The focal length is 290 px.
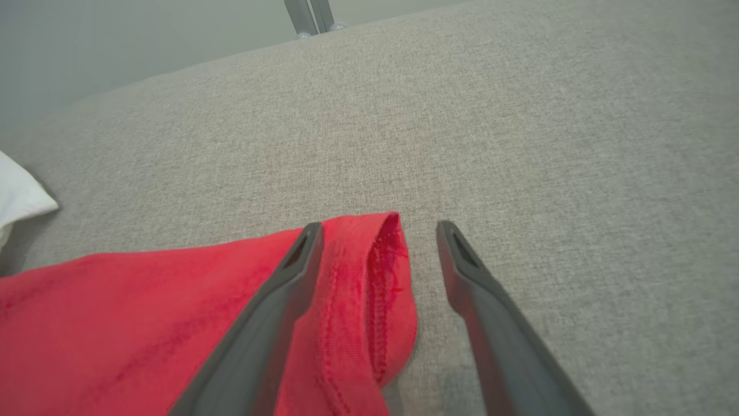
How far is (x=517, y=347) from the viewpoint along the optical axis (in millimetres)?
61

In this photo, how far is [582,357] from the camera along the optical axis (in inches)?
3.89

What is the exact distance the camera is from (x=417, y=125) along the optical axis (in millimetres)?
167

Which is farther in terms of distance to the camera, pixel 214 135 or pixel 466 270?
pixel 214 135

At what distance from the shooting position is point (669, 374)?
92mm

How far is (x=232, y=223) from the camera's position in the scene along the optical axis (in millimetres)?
151

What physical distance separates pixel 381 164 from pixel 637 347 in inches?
5.09

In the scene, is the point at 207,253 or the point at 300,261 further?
the point at 207,253

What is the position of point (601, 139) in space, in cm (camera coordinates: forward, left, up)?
(14.3, -12.0, 3.4)

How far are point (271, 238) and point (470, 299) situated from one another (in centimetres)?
9.8

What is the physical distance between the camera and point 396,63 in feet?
0.676

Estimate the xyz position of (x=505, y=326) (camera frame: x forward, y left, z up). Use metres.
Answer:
(0.066, -0.032, -0.028)

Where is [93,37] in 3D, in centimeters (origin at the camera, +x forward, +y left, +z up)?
(49.3, 50.6, 30.9)

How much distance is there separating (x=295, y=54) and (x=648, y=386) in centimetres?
29.0

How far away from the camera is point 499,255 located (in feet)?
0.397

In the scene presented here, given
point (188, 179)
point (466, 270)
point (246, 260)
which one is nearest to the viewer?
point (466, 270)

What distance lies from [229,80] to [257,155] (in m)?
0.108

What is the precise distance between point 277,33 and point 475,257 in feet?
1.918

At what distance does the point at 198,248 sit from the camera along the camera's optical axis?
0.141 metres

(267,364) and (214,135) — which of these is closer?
(267,364)

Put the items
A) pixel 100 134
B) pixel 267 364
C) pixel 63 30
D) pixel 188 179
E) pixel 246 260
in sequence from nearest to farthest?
pixel 267 364 → pixel 246 260 → pixel 188 179 → pixel 100 134 → pixel 63 30

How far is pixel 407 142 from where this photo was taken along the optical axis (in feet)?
0.529

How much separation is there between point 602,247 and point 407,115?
0.118 m
